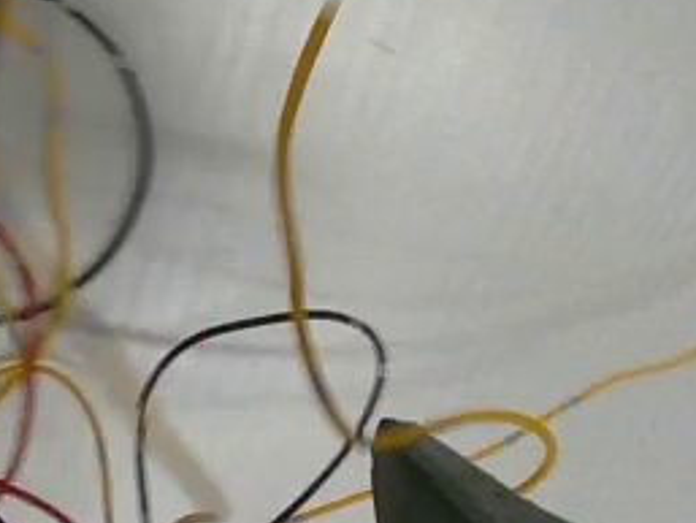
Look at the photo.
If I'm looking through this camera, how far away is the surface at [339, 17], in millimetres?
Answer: I'd say 181 millimetres.
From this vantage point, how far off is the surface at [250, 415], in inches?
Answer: It's about 8.1 inches away.
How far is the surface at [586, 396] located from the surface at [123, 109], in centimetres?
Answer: roughly 11.5 centimetres
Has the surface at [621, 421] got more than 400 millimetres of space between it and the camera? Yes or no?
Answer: no
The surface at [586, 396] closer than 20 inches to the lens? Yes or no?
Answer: yes
